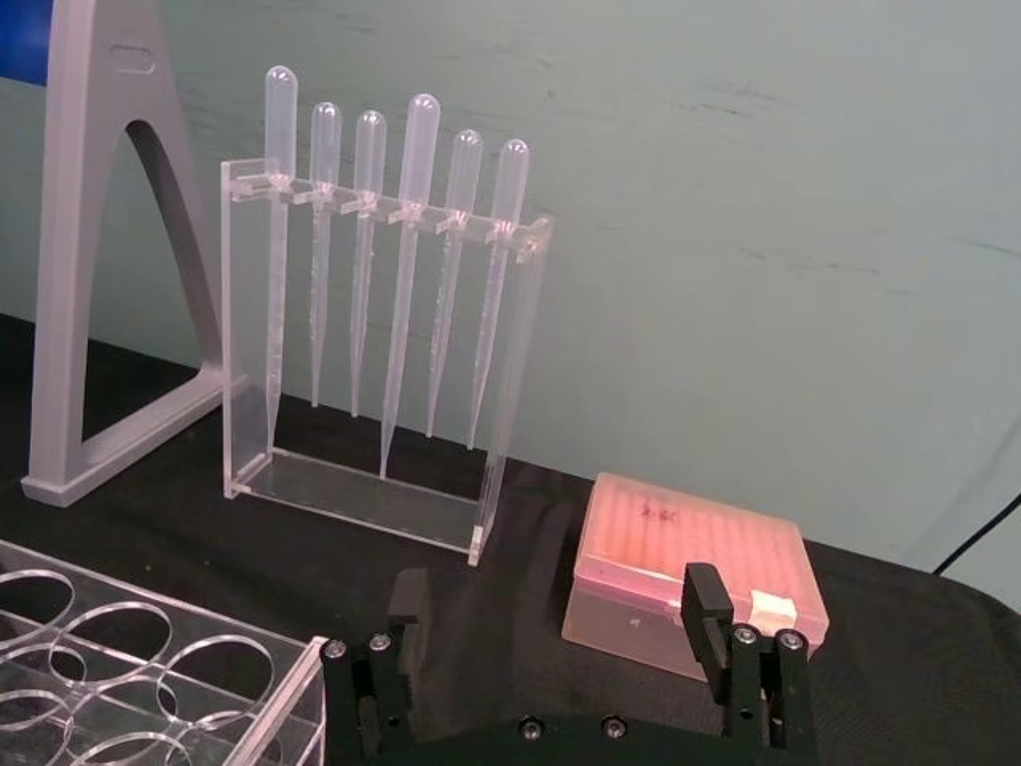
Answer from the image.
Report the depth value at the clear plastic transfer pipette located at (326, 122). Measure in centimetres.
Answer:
29.1
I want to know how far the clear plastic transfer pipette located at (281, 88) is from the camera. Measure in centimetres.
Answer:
28.9
